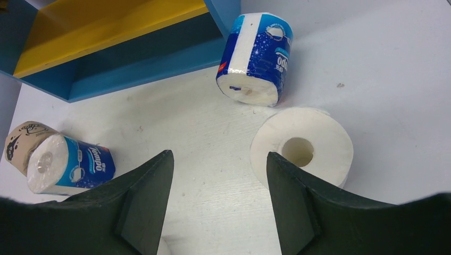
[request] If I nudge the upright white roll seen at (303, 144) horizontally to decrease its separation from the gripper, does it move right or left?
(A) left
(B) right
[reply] (A) left
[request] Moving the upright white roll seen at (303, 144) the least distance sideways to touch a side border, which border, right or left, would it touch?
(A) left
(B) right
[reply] (B) right
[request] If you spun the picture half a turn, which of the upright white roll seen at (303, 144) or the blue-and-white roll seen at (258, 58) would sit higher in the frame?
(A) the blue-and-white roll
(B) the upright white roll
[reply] (B) the upright white roll
